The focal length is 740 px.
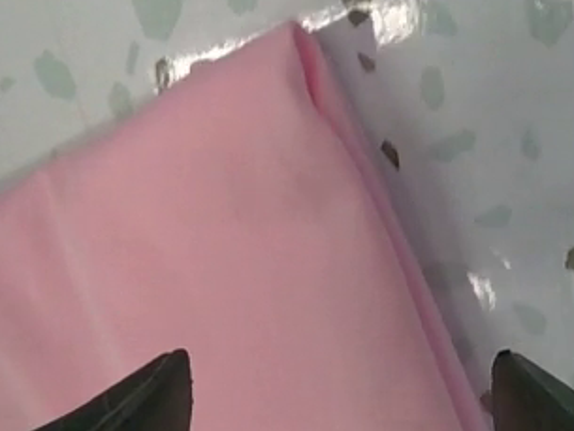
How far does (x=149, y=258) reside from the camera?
23.3 cm

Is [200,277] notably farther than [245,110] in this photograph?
Yes

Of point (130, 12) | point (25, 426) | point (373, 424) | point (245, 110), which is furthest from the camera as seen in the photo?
point (25, 426)

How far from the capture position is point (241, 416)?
24.3 cm

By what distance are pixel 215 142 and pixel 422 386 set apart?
9.1 cm

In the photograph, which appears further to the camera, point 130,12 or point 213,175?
point 130,12

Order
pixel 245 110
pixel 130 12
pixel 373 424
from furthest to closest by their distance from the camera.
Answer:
pixel 130 12 → pixel 373 424 → pixel 245 110

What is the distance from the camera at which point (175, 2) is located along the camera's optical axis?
0.23 metres

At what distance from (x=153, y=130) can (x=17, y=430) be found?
0.16 meters

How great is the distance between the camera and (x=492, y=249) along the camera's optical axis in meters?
0.21

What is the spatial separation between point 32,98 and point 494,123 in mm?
163

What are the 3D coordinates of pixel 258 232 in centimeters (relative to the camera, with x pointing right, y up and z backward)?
(-0.8, -0.5, -20.8)

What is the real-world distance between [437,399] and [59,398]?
15.7 cm

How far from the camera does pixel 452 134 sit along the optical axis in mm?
204

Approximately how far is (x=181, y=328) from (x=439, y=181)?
97 mm

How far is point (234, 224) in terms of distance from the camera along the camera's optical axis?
21.2cm

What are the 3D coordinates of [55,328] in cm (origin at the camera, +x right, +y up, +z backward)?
(-8.5, -4.2, -27.9)

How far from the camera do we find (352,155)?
19.5 centimetres

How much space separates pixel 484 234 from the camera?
20.8cm

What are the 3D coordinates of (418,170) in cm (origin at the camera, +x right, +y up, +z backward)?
(3.8, 1.3, -21.2)

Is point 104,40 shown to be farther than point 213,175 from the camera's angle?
Yes

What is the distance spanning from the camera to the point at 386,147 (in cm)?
21.4

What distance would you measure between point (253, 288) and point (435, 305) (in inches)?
2.07
